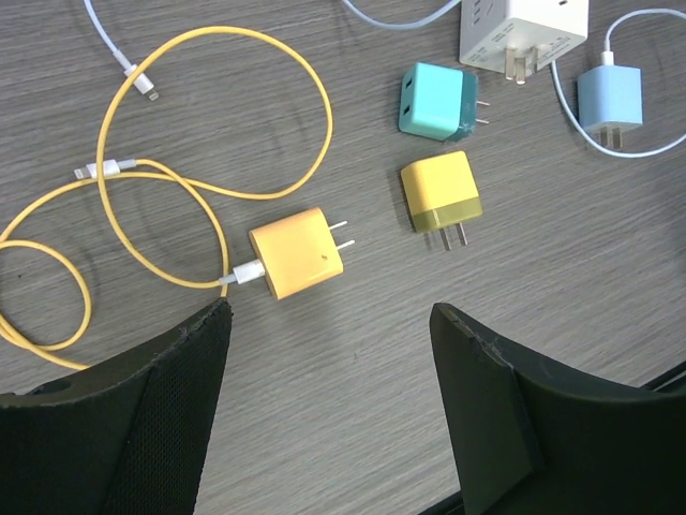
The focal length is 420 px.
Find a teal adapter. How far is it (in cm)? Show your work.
Location: (440, 97)
Opposite edges: (401, 95), (476, 110)
Span in pixels = sqrt((476 - 401)^2 + (110 - 95)^2) = 76 px
Real span ≈ 4.9 cm
Distance from the camera = focal length * real span / span in pixels = 420 * 4.9 / 76 = 27.1 cm
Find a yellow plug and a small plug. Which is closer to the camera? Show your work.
Yellow plug: pixel (440, 185), depth ≈ 26.3 cm
Small plug: pixel (611, 97), depth ≈ 30.4 cm
Comparison: 26.3 < 30.4
Closer to the camera: yellow plug
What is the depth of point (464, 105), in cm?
26.8
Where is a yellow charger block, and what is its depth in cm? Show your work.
Location: (296, 251)
Opposite edges: (283, 218), (311, 286)
Span in pixels = sqrt((311 - 283)^2 + (286 - 218)^2) = 74 px
Real span ≈ 4.1 cm
Distance from the camera = focal length * real span / span in pixels = 420 * 4.1 / 74 = 23.3 cm
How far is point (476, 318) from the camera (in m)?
0.298
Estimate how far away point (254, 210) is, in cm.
25.6
